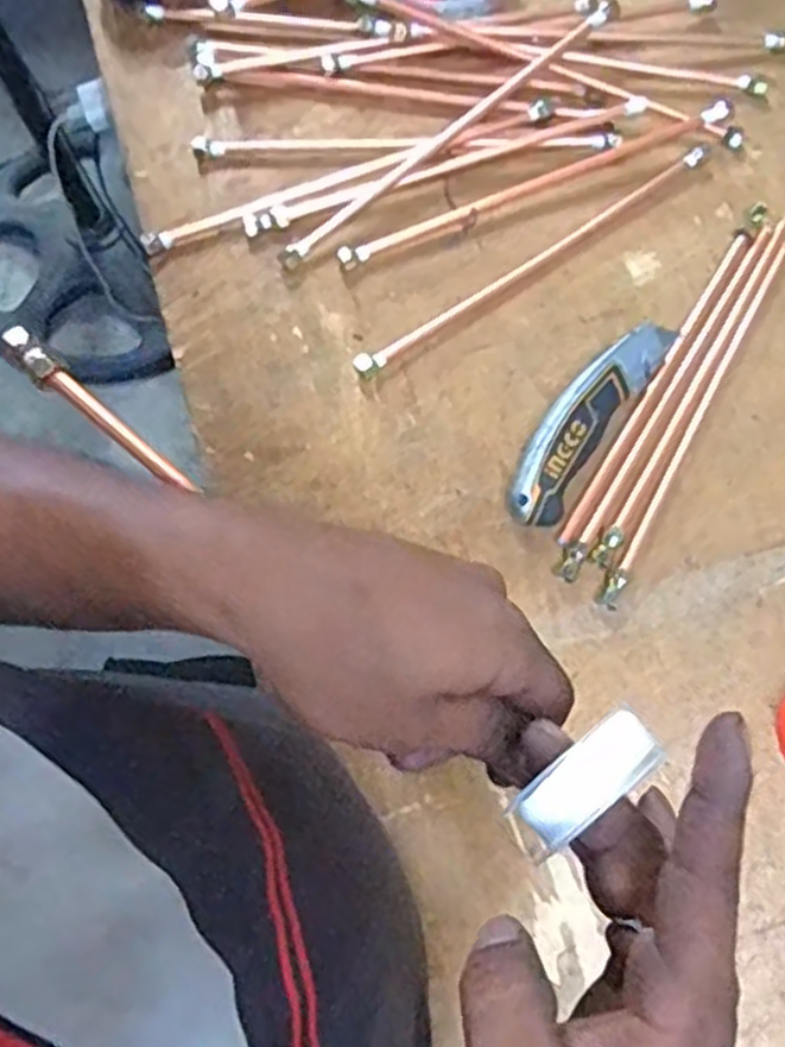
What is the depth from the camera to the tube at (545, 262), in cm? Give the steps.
Edges: (357, 375), (708, 149)
Actual span across the view ≈ 29.6 cm
Span in pixels = √((708 − 357)² + (375 − 149)²) = 417 px
Focal length ≈ 890 px
Depth = focal length × actual span / span in pixels = 890 × 29.6 / 417 = 63.2 cm
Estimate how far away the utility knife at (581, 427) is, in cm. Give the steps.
Edges: (648, 324), (519, 526)
Actual span across the view ≈ 15.9 cm
Span in pixels = √((648 − 519)² + (526 − 324)²) = 240 px
Depth = focal length × actual span / span in pixels = 890 × 15.9 / 240 = 59.0 cm
